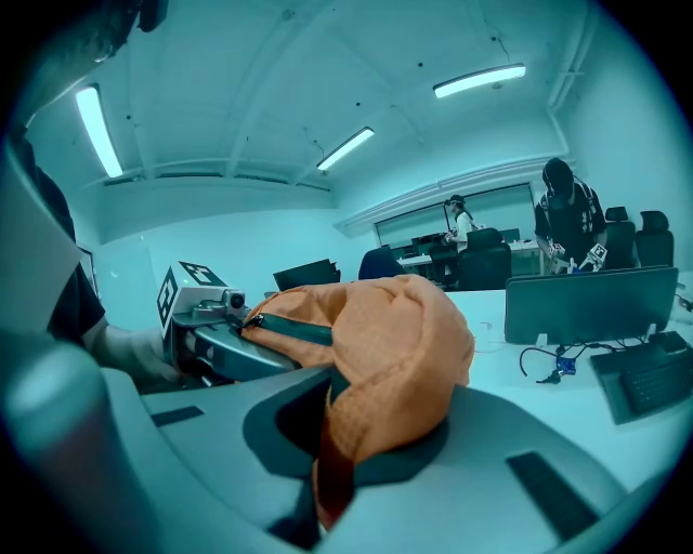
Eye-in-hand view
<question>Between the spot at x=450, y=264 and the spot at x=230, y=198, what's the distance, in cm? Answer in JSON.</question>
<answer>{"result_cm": 396}</answer>
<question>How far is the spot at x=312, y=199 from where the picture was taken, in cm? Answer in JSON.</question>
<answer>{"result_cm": 357}</answer>
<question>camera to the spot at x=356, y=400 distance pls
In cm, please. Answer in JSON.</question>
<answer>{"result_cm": 7}</answer>
